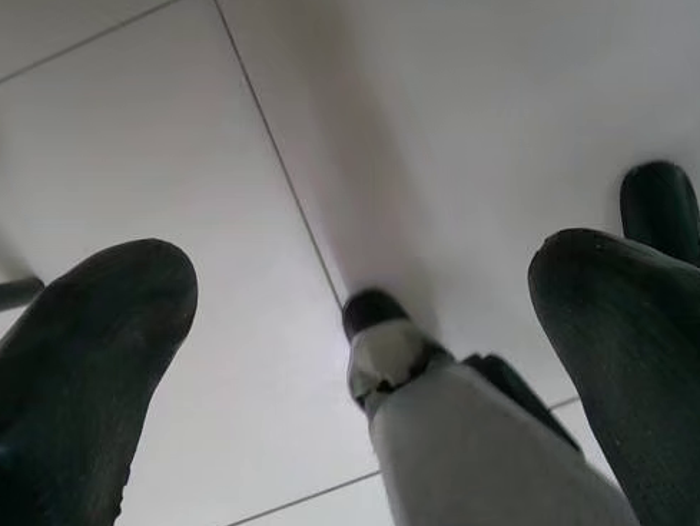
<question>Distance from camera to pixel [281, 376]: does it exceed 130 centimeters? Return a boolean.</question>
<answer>false</answer>
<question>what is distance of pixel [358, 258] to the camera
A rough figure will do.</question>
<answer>63 centimeters</answer>
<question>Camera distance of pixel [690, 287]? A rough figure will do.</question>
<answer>7 centimeters</answer>
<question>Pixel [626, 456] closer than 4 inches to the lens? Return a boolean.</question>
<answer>true</answer>
